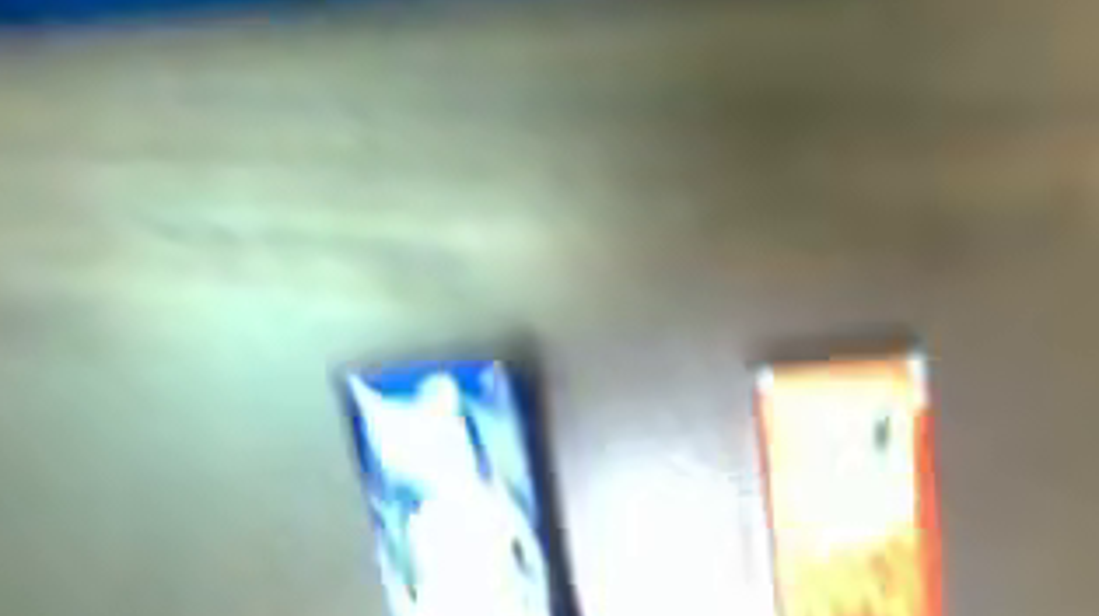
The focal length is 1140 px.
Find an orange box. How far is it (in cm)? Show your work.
Location: (845, 428)
Edge pixels: (769, 519), (937, 505)
Size in pixels = sqrt((937 - 769)^2 + (519 - 505)^2) = 169 px
Actual size: about 3.6 cm
Distance = focal length * actual size / size in pixels = 1140 * 3.6 / 169 = 24.3 cm
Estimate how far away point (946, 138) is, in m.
0.251
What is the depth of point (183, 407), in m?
0.245
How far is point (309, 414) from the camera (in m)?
0.247
